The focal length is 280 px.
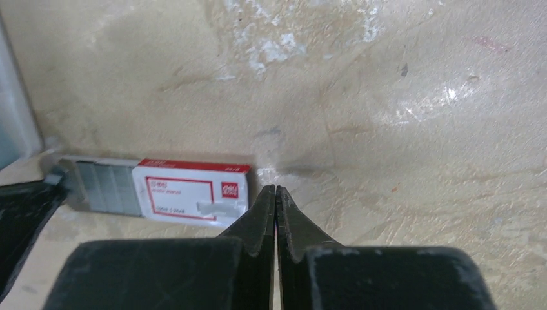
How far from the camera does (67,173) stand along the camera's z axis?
0.179 metres

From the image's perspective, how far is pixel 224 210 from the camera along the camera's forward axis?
165mm

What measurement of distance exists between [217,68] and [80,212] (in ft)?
0.505

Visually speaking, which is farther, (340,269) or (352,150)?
(352,150)

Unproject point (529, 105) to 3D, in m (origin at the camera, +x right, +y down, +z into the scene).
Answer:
(0.116, -0.025, 0.128)

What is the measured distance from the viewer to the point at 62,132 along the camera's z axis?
177mm

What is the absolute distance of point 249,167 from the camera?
16.2cm

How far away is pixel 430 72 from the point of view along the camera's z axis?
12.9cm

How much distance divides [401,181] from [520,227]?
0.071m

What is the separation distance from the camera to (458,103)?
132 millimetres

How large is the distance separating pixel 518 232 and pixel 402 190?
0.227 feet

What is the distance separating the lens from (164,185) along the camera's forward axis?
0.545ft

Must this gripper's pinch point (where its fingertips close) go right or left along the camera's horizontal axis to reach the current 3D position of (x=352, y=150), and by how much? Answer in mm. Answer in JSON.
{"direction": "right", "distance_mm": 41}

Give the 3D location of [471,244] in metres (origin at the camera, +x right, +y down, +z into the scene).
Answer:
(0.112, 0.050, 0.162)

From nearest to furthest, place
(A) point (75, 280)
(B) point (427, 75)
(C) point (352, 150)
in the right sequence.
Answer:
(A) point (75, 280) < (B) point (427, 75) < (C) point (352, 150)

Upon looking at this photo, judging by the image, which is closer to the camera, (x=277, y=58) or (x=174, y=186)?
(x=277, y=58)

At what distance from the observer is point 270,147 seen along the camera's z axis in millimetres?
158

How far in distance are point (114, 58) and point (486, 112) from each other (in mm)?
192

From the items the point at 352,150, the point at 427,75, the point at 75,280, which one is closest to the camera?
the point at 75,280

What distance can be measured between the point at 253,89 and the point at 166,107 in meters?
0.052

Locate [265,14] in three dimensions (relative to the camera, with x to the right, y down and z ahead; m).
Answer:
(-0.006, -0.067, 0.130)

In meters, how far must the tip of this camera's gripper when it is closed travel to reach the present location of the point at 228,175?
0.033

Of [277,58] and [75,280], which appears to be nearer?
[75,280]

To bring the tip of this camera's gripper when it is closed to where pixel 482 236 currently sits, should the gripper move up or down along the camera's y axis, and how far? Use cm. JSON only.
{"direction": "down", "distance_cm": 1.8}

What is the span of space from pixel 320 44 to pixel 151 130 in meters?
0.107

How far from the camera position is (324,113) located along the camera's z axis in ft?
0.475

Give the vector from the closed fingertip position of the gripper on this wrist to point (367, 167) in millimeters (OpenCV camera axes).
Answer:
(50, -21, 5)
